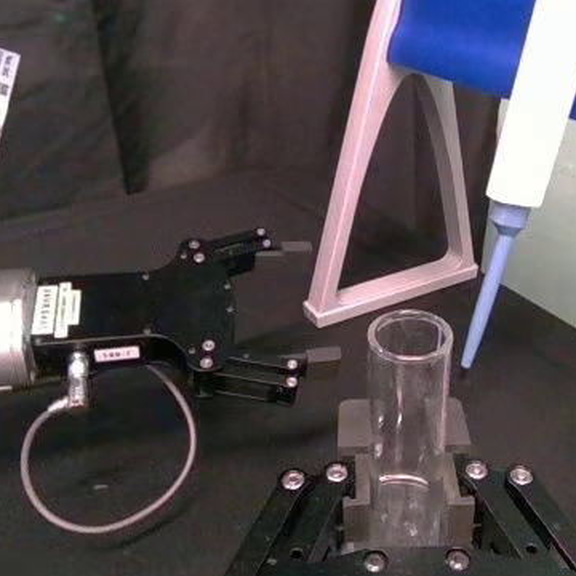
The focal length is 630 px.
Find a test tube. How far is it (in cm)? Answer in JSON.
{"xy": [408, 340], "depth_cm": 14.2}
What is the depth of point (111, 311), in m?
0.31
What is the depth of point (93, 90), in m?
0.67
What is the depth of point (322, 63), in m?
0.79
